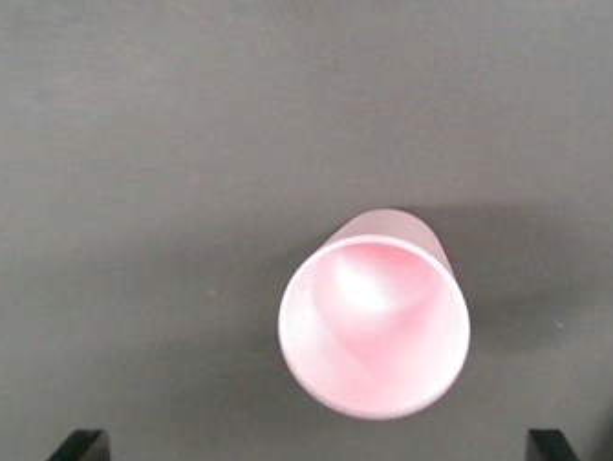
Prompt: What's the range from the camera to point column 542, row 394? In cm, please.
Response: 36.5 cm

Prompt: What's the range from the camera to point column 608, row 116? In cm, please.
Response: 32.2 cm

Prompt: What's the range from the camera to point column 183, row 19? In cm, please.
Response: 34.4 cm

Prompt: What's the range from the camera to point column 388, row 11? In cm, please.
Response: 32.6 cm

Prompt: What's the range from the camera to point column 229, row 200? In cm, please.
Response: 36.5 cm

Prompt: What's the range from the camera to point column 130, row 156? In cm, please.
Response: 36.8 cm

